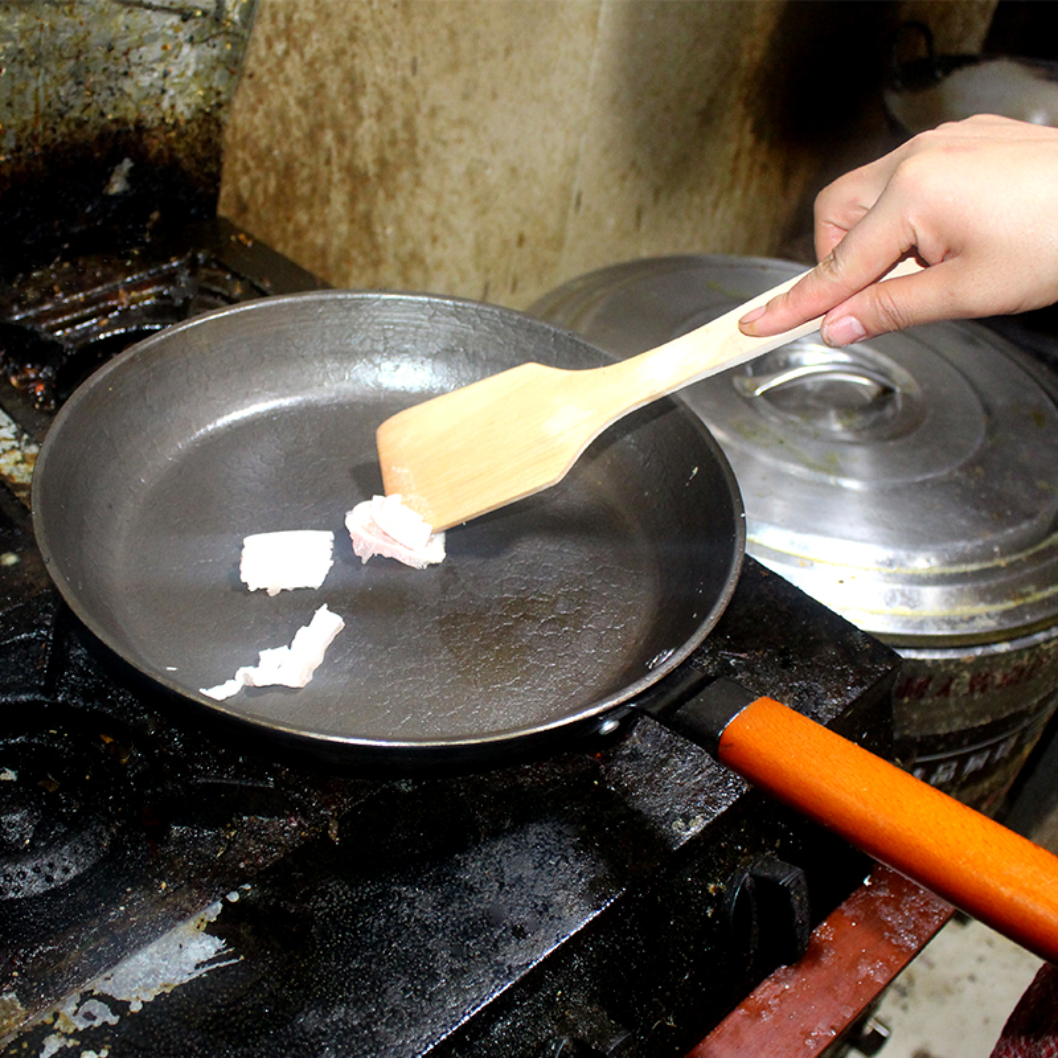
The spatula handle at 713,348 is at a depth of 663 millimeters.
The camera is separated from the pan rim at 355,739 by 526 millimeters.
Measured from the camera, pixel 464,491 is 671 millimeters away.
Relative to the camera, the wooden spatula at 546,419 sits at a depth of 677 millimeters.
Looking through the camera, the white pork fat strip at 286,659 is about 611 millimeters away.
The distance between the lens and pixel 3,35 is 728 millimeters.
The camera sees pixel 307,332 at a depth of 760 millimeters.
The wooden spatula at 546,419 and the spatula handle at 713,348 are 80 millimeters apart.
